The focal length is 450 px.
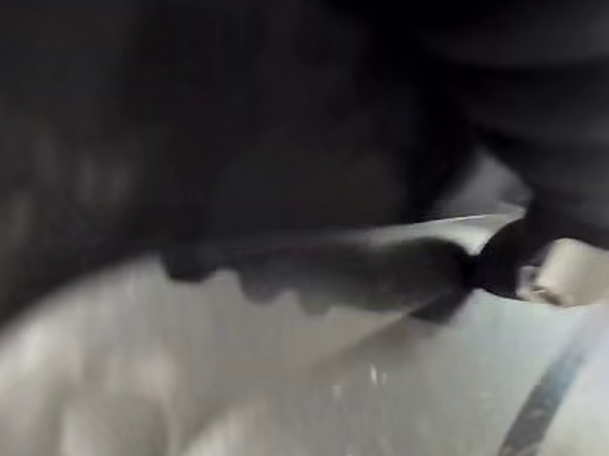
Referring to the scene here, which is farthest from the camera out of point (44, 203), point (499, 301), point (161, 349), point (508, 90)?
point (499, 301)

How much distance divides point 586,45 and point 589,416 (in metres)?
0.151

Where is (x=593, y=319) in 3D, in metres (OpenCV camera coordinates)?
(0.103, 0.033, 0.156)

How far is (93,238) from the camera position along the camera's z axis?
0.103 meters

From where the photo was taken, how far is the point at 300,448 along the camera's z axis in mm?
91

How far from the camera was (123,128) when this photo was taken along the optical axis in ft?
0.382

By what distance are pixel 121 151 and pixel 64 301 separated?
4.5cm

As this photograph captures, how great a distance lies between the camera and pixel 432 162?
0.130 m

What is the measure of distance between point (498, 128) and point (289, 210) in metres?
0.054

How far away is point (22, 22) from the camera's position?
0.339 ft

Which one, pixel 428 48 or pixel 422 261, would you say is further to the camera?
pixel 422 261

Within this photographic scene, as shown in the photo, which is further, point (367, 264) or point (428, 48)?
point (367, 264)

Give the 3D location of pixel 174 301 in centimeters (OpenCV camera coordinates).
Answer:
(-2.7, 1.5, 9.3)

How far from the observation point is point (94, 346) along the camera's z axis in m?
0.085

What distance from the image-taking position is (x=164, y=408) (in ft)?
0.279

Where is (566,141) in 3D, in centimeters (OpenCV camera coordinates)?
(3.8, -1.2, 6.7)

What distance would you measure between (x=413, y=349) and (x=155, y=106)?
90 mm

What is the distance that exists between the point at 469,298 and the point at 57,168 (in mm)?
112

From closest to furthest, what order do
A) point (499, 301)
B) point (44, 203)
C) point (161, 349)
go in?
point (161, 349) → point (44, 203) → point (499, 301)

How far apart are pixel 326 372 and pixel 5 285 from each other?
66 millimetres

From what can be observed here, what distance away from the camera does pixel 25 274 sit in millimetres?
88

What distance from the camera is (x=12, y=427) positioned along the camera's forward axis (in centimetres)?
7.3

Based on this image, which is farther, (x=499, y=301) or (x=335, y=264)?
(x=499, y=301)
